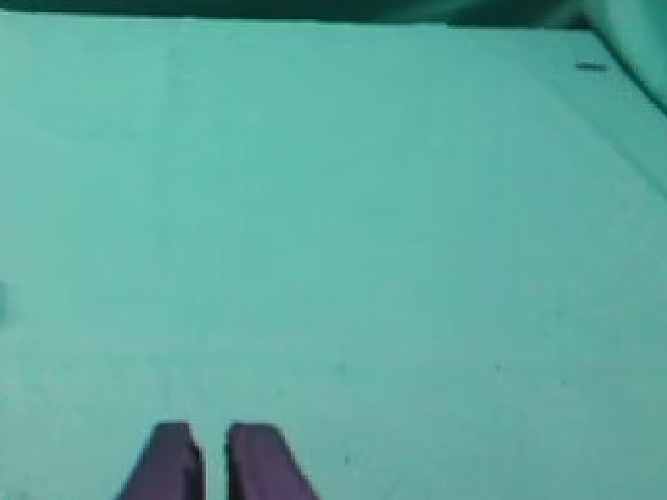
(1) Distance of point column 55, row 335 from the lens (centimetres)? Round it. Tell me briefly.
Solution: Maybe 39 cm.
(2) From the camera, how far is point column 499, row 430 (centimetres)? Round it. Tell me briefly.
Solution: Around 36 cm.
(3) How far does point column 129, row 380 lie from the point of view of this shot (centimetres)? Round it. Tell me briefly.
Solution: Depth: 37 cm.
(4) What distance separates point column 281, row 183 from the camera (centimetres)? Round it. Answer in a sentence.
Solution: Its depth is about 48 cm.
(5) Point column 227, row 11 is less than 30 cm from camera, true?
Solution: No.
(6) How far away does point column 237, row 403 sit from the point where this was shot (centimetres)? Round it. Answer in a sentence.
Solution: I'd say 36 cm.
